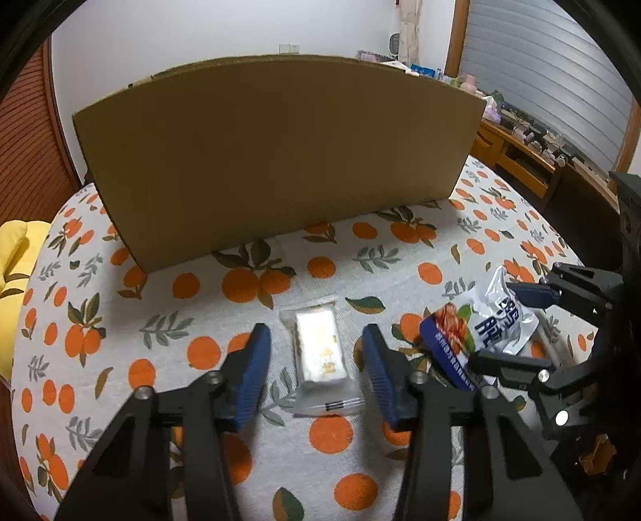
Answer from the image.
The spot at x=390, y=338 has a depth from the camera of 14 cm.
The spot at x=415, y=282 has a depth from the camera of 17 cm.
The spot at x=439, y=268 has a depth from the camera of 18 cm.
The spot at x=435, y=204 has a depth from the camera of 24 cm.
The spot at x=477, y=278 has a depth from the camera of 17 cm.
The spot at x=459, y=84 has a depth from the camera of 124 cm.
